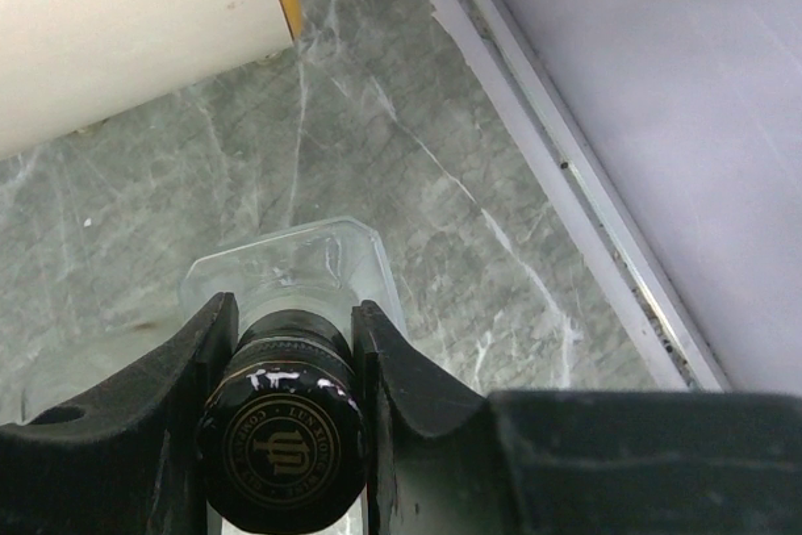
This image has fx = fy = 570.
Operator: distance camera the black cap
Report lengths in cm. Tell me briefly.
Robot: Maybe 10 centimetres.
